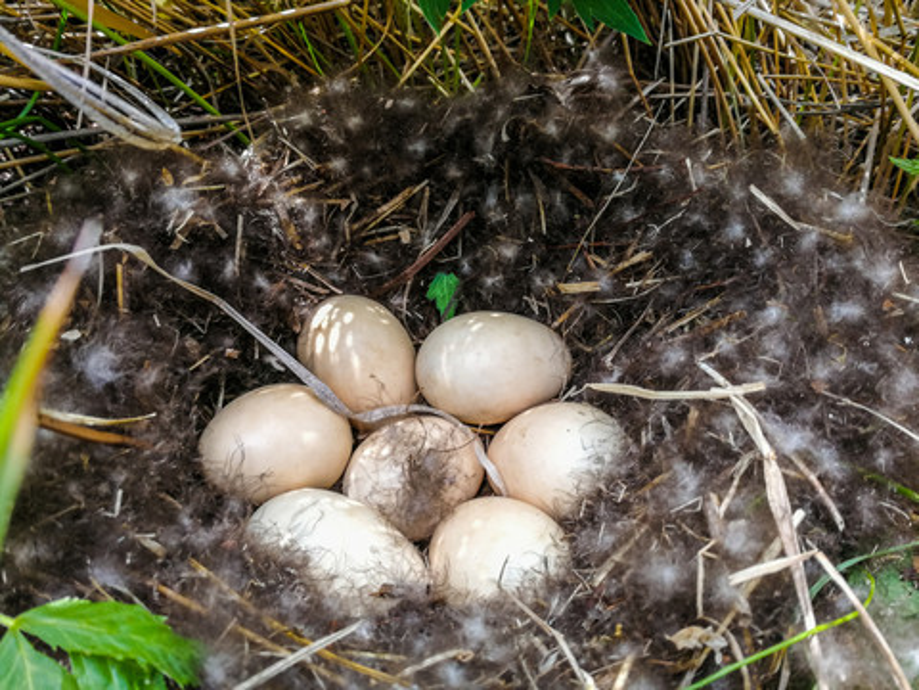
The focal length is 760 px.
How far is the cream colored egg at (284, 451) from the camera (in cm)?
25.5
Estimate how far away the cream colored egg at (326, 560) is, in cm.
23.2
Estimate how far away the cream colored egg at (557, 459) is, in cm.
25.4
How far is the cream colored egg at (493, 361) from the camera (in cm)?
27.2
